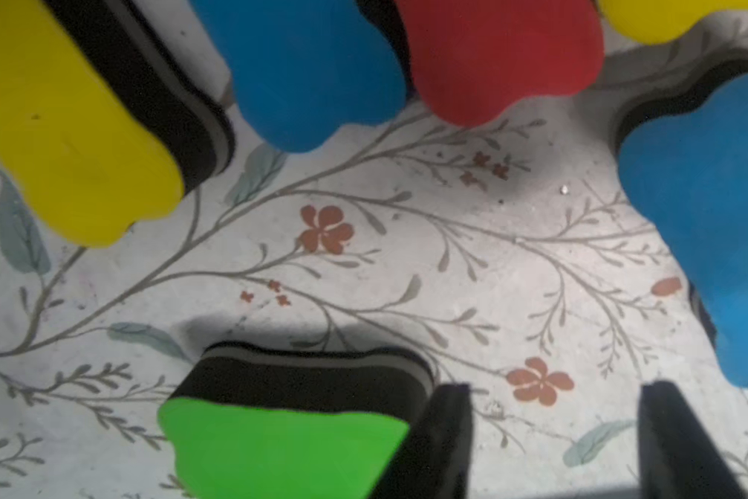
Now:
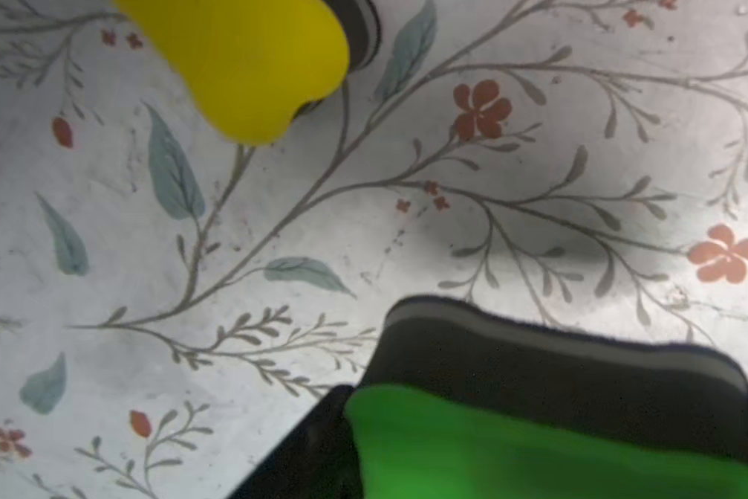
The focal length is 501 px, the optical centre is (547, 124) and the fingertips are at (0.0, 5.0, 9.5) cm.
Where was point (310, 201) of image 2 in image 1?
[157, 279]
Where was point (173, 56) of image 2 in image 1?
[9, 163]
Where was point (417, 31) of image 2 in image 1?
[269, 155]
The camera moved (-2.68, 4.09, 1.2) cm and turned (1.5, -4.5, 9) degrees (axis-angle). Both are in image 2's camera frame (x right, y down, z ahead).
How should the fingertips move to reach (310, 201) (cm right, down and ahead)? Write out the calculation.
In image 1: (157, 279)
Lens distortion: small
Without the rotation = (157, 279) rotated by (-1.5, 4.5, -9) degrees = (241, 339)
Disparity in y = 339 - 201 = 138 px
Pixels from centre = 339 - 124 = 215 px
Depth = (focal length × move down - pixels from centre × move ahead) / disparity = (501 × 4.09 - 215 × 1.2) / 138 = (2049.09 - 258) / 138 = 1791.09 / 138 = 13.0 cm
Right of the camera = (x - centre x) × depth / focal length = (310 - 547) × 13.0 / 501 = -6.1 cm
Down from the camera = (y - centre y) × depth / focal length = (201 - 124) × 13.0 / 501 = 2.0 cm
From the fingertips = (right, down, depth) - fingertips = (-6.1, 2.0, 13.0) - (0.0, 5.0, 9.5) = (-6.1, -3.0, 3.5) cm
Is that point where the fingertips would close? no
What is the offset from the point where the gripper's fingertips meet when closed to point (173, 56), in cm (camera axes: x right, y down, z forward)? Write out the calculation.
In image 1: (9, 163)
Lens distortion: small
Without the rotation = (9, 163) rotated by (-1.5, 4.5, -9) degrees = (98, 248)
Disparity in y = 248 - 56 = 192 px
Pixels from centre = 248 - 124 = 124 px
Depth = (focal length × move down - pixels from centre × move ahead) / disparity = (501 × 4.09 - 124 × 1.2) / 192 = (2049.09 - 148.8) / 192 = 1900.29 / 192 = 9.9 cm
Right of the camera = (x - centre x) × depth / focal length = (173 - 547) × 9.9 / 501 = -7.4 cm
Down from the camera = (y - centre y) × depth / focal length = (56 - 124) × 9.9 / 501 = -1.3 cm
From the fingertips = (right, down, depth) - fingertips = (-7.4, -1.3, 9.9) - (0.0, 5.0, 9.5) = (-7.4, -6.3, 0.4) cm
Is that point where the fingertips would close? no
